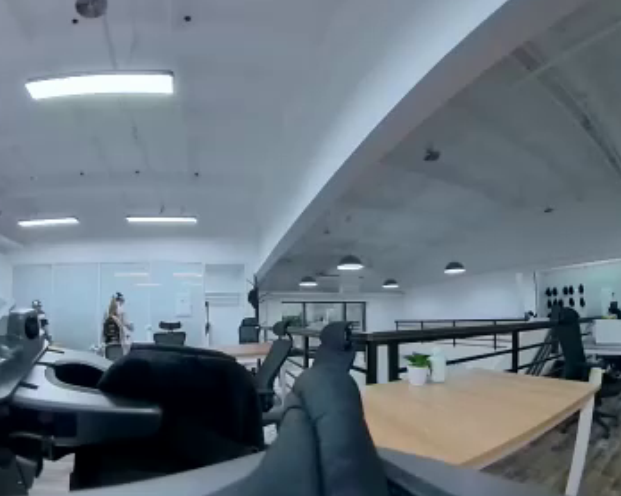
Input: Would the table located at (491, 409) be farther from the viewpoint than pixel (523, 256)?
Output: No.
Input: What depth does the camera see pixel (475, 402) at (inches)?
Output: 33.6
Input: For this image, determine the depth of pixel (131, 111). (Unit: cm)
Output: 318.9
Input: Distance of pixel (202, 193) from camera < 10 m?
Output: Yes.
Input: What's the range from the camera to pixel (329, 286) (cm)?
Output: 709.8
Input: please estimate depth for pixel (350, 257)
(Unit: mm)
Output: 5558
